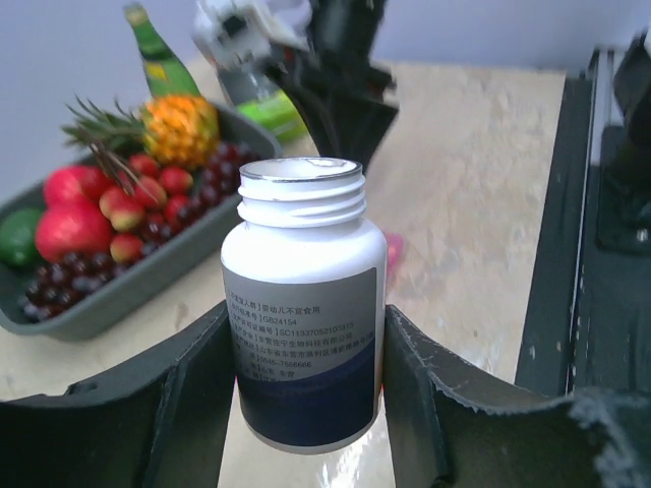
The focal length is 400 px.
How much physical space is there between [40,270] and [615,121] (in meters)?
0.71

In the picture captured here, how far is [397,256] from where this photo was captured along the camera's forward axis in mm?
416

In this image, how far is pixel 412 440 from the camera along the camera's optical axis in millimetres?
90

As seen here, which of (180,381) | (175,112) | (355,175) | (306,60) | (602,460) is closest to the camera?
(602,460)

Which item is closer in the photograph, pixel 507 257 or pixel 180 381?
pixel 180 381

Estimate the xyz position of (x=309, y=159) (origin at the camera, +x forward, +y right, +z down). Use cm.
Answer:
(12.2, -0.7, -2.7)

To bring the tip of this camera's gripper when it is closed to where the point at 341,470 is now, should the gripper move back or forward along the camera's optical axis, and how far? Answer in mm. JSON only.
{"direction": "forward", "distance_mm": 160}

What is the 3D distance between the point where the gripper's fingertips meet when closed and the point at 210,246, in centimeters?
33.3

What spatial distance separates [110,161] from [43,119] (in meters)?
0.24

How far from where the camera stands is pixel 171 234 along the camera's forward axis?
0.46 m

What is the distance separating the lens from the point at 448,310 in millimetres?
379

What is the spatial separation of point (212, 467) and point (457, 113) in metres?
0.56

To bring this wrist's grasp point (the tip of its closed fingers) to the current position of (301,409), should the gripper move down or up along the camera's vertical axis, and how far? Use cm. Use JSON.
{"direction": "down", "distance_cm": 2.3}

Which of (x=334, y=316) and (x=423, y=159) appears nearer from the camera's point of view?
(x=334, y=316)

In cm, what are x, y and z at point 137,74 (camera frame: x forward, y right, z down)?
(72.4, -35.8, -31.8)

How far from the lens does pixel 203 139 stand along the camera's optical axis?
1.706ft

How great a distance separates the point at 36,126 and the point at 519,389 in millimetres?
739

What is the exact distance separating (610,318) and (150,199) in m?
0.49

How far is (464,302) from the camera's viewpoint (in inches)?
14.97

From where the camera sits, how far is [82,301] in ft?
1.24

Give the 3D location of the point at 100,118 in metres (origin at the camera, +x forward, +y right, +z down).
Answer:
(0.514, -0.304, -0.169)

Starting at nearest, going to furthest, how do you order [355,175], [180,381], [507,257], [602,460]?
[602,460] → [180,381] → [355,175] → [507,257]

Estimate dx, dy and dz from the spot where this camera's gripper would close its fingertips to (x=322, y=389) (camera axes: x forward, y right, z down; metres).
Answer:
(-0.035, 0.006, 0.016)

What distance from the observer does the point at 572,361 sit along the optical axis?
328mm

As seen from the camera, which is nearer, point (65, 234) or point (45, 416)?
point (45, 416)

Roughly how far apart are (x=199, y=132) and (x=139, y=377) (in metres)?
0.49

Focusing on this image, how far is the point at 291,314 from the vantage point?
4.11 inches
